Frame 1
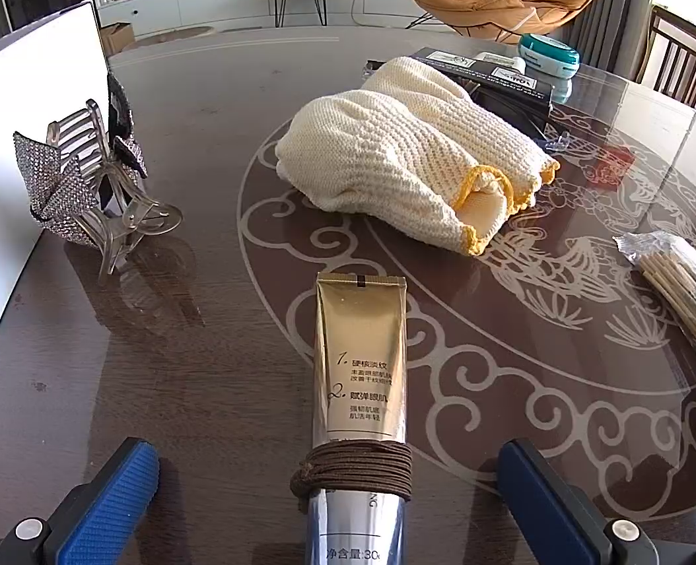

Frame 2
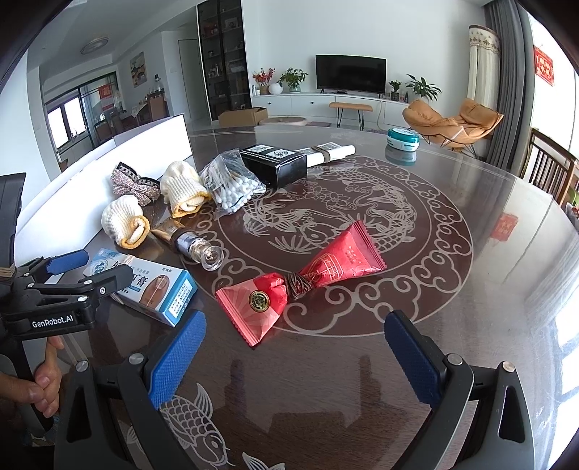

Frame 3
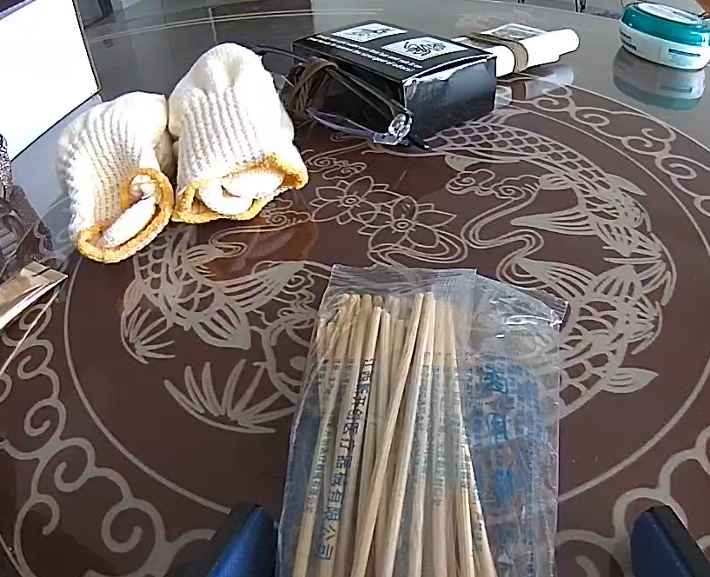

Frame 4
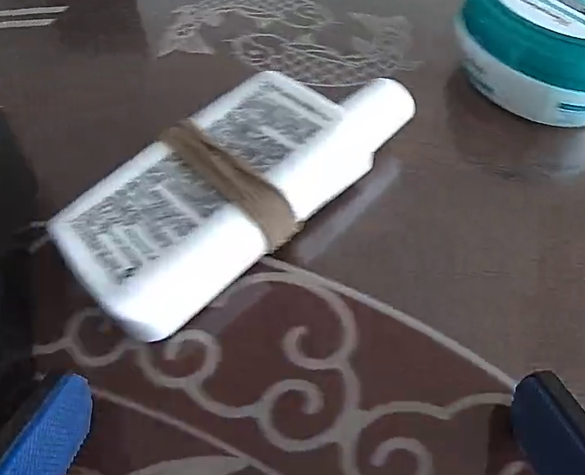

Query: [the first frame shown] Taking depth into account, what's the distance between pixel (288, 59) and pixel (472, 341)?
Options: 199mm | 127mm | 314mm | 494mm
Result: 314mm
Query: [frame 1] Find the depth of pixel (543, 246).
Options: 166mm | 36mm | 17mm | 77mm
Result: 166mm
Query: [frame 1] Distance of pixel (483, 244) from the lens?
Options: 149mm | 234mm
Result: 149mm
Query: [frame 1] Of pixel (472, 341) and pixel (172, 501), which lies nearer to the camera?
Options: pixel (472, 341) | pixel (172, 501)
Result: pixel (172, 501)
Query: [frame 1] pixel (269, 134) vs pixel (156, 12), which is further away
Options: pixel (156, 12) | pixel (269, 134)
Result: pixel (156, 12)
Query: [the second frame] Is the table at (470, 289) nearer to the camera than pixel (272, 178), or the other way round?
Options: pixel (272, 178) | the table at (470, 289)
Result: the table at (470, 289)
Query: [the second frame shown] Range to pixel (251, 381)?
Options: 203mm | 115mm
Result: 115mm
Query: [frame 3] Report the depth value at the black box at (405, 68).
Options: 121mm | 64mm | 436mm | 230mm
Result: 230mm
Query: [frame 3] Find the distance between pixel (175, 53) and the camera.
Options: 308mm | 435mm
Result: 435mm
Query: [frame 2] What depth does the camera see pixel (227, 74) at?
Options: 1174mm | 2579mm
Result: 2579mm
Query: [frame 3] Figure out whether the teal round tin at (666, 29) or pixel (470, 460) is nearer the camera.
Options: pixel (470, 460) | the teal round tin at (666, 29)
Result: pixel (470, 460)
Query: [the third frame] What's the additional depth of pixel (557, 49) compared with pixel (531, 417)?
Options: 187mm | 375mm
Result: 187mm
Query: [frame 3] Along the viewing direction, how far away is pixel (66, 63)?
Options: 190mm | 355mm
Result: 355mm
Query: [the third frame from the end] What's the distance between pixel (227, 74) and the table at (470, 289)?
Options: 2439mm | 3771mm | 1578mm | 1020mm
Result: 3771mm
